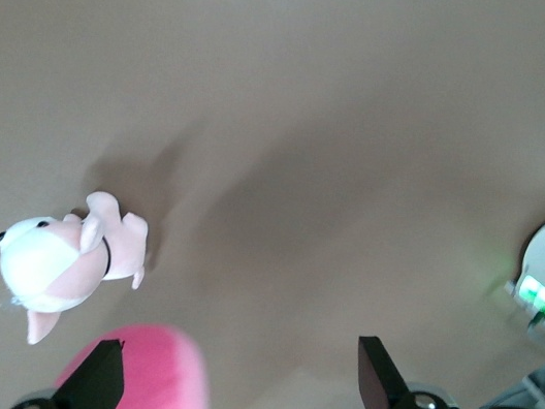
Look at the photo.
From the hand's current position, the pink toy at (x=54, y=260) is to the left.
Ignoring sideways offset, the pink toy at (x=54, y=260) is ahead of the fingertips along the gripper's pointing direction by 25 cm.
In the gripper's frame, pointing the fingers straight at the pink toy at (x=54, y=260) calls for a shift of 21 cm left and 4 cm down.
